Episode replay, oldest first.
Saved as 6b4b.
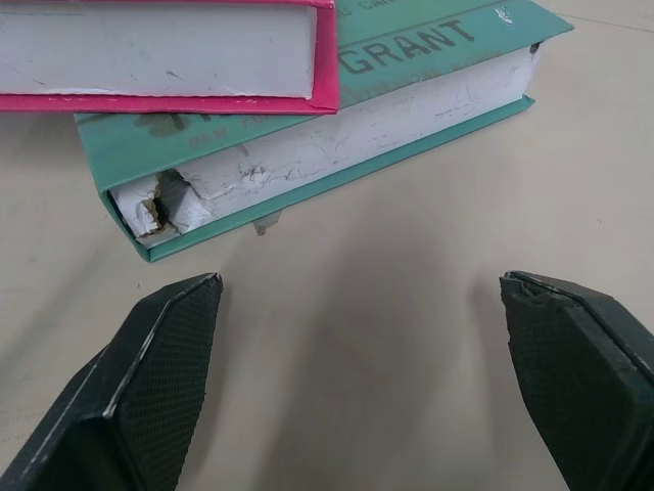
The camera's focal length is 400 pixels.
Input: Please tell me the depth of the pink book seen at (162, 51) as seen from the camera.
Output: Roughly 9.8 cm.
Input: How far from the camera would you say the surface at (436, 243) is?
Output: Roughly 12.9 cm.
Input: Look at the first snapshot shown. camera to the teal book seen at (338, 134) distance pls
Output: Roughly 12.9 cm.
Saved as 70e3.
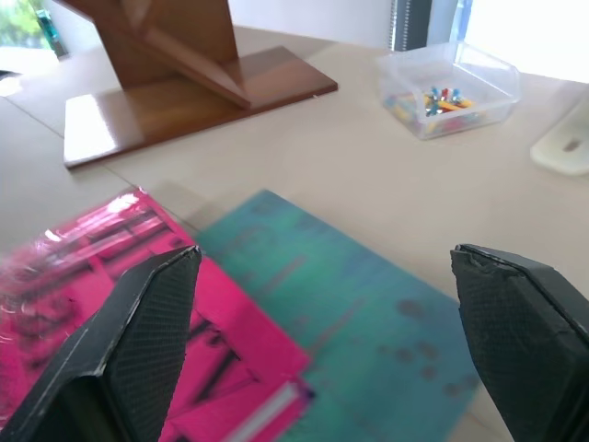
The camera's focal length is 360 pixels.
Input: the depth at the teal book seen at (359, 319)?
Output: Roughly 17.1 cm.
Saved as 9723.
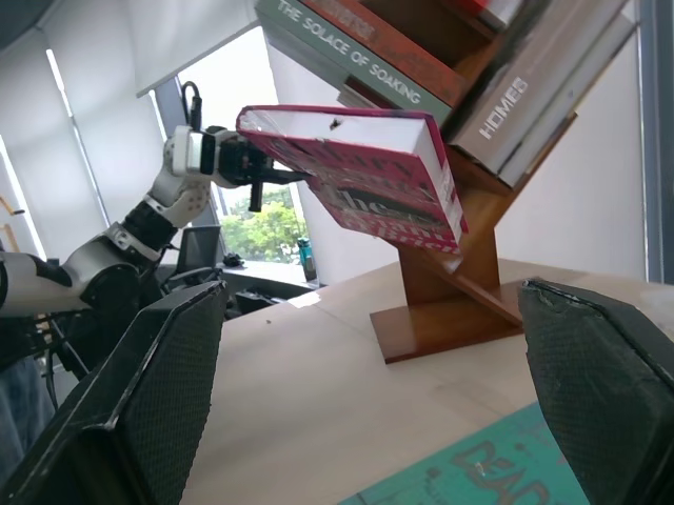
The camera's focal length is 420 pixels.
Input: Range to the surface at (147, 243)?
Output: Roughly 50.4 cm.
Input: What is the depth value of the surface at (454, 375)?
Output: Roughly 46.1 cm.
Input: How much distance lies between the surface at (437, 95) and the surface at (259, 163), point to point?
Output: Roughly 20.7 cm.
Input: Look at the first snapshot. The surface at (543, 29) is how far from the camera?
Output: Roughly 14.8 cm.
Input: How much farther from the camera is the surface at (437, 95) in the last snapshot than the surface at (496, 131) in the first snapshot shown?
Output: 26.8 cm.
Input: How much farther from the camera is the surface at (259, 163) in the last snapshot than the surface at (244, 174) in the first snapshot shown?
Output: 35.5 cm.
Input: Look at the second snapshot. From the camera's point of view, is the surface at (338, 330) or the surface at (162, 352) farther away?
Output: The surface at (338, 330).
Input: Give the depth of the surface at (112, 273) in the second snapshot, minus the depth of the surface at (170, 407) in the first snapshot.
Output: 10.6 cm.
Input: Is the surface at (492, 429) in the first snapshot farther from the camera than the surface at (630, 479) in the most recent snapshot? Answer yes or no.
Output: Yes.
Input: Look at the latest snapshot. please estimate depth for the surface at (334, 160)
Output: Roughly 36.8 cm.
